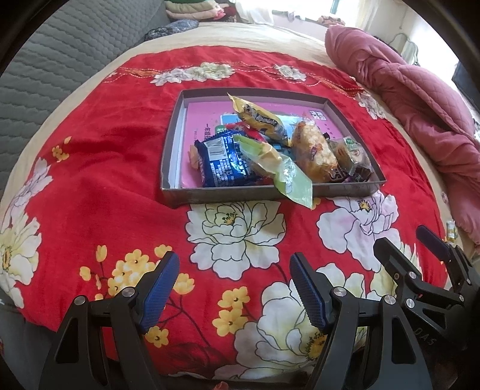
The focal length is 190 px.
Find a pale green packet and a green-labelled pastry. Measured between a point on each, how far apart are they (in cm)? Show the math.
Pale green packet: at (282, 174), depth ≈ 18.1 cm
Green-labelled pastry: at (354, 154), depth ≈ 19.0 cm
Gap across the image ≈ 10.5 cm
Depth gap = 19.0 − 18.1 = 0.9 cm
Distance = √(gap across the image² + depth gap²) = √(10.5² + 0.9²) = 10.5 cm
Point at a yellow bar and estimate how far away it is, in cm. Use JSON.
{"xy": [257, 118], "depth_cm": 21.4}
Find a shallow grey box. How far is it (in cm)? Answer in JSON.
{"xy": [175, 144], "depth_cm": 23.3}
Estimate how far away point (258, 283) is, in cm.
16.2
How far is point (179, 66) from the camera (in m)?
0.387
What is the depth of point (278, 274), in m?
0.168
